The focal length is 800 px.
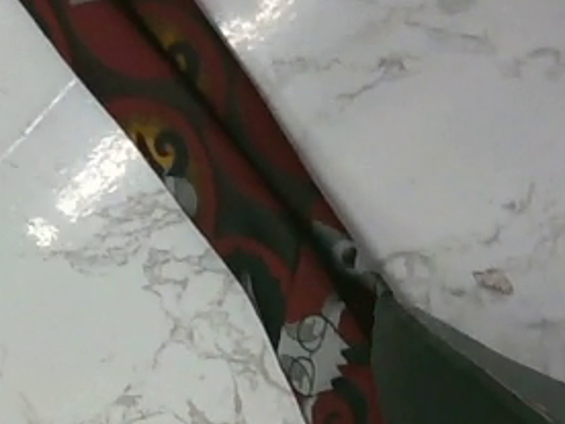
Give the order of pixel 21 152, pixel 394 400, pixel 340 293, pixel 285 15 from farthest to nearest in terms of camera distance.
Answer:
1. pixel 21 152
2. pixel 285 15
3. pixel 340 293
4. pixel 394 400

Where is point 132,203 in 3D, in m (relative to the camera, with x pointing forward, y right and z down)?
(0.309, -0.059, -0.003)

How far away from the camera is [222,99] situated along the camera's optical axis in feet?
0.955

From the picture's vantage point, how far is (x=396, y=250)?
286mm

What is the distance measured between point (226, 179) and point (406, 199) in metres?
0.062

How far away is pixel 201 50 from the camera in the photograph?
292 mm

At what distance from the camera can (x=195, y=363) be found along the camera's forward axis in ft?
1.004

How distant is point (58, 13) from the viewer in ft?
0.978

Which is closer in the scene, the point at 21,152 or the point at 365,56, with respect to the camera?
the point at 365,56

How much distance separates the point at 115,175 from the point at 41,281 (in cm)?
5.6

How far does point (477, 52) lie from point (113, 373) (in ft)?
0.590

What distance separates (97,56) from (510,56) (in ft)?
0.474

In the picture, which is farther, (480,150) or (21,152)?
(21,152)

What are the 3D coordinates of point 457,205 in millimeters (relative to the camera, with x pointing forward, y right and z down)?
(280, 57, -2)

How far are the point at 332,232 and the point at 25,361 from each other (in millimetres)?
143

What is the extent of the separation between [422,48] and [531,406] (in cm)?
19.7

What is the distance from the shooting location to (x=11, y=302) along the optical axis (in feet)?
1.063

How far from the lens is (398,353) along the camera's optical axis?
0.462 feet

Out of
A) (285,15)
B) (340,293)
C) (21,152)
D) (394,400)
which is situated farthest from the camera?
(21,152)

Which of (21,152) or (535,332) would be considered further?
(21,152)

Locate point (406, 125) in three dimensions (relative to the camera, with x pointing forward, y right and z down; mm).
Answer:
(283, 41, -29)

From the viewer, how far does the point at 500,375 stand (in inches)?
4.37

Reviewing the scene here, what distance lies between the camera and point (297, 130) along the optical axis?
0.956 ft
